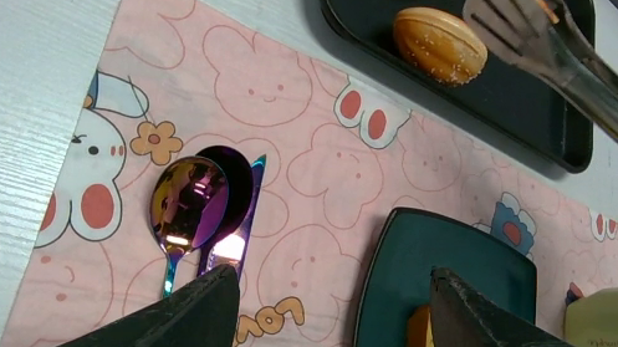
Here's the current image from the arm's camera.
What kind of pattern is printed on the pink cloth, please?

Cartoon animals and a flower

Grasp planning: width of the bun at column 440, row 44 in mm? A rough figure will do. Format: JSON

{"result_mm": 43}

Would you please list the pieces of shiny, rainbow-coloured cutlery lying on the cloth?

Two spoons and a knife

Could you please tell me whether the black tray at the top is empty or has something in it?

It has something in it

